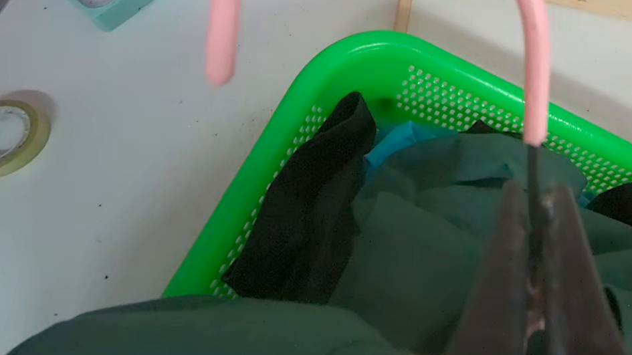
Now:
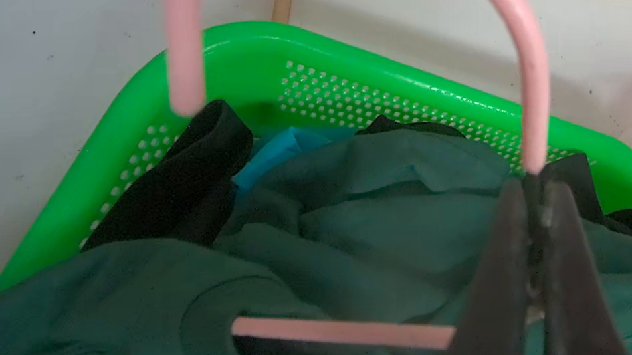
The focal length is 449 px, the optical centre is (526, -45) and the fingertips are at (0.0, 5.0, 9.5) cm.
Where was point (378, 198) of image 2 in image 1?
[479, 186]
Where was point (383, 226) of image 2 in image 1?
[482, 209]
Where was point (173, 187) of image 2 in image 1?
[324, 155]
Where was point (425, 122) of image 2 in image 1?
[515, 132]
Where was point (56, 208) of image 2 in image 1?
[252, 161]
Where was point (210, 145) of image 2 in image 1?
[350, 127]
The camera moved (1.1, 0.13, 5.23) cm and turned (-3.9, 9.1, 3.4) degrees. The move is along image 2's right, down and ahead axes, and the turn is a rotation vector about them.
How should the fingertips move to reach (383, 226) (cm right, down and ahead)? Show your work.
Same point in image 1: (482, 209)
Lens distortion: small
Corrected for the turn = (482, 209) rotated by (3.9, -9.1, -3.4) degrees = (426, 180)
Disparity in y = 180 - 226 = -46 px
Pixels from centre = 180 - (-45) = 225 px
Depth = (focal length * move down - pixels from centre * move ahead) / disparity = (449 * 0.13 - 225 * 5.23) / (-46) = (58.37 - 1176.75) / (-46) = -1118.38 / (-46) = 24.3 cm
Right of the camera: about -7.8 cm
Down from the camera: about 13.8 cm
From the fingertips = (right, down, depth) - fingertips = (-7.8, 13.8, 24.3) - (0.0, 5.0, 9.5) = (-7.8, 8.8, 14.8) cm
Between the fingers? no
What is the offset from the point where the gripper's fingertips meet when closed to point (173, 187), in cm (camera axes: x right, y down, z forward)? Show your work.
Same point in image 1: (324, 155)
Lens distortion: small
Corrected for the turn = (324, 155) rotated by (3.9, -9.1, -3.4) degrees = (251, 149)
Disparity in x = 251 - 173 = 78 px
Pixels from centre = 251 - 526 = -275 px
Depth = (focal length * move right - pixels from centre * move ahead) / disparity = (449 * 1.1 - (-275) * 5.23) / 78 = (493.9 - (-1438.25)) / 78 = 1932.15 / 78 = 24.8 cm
Right of the camera: about -19.6 cm
Down from the camera: about 12.0 cm
From the fingertips = (right, down, depth) - fingertips = (-19.6, 12.0, 24.8) - (0.0, 5.0, 9.5) = (-19.6, 7.0, 15.3) cm
Between the fingers? no
